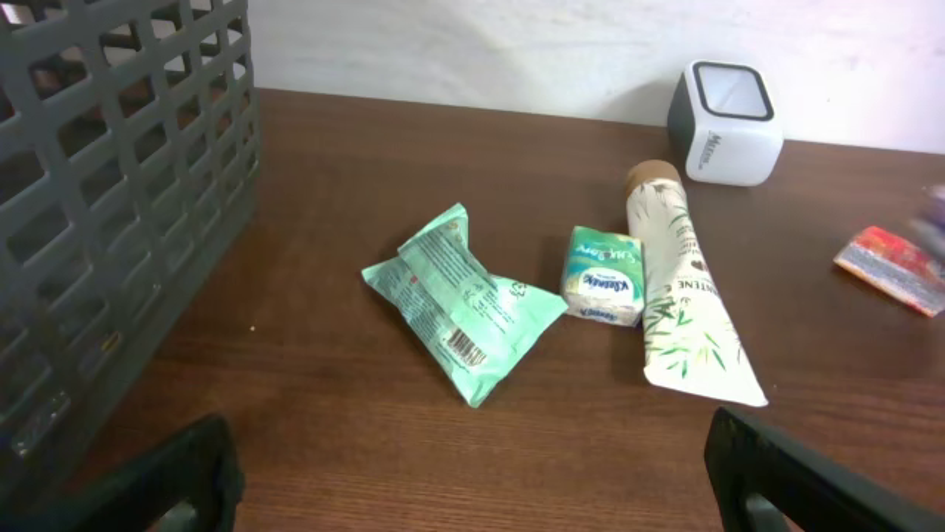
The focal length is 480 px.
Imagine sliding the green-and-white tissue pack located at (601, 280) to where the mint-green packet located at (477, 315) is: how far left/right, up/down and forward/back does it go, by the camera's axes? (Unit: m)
left: 0.084 m; down: 0.019 m; back: 0.049 m
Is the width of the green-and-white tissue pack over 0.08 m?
no
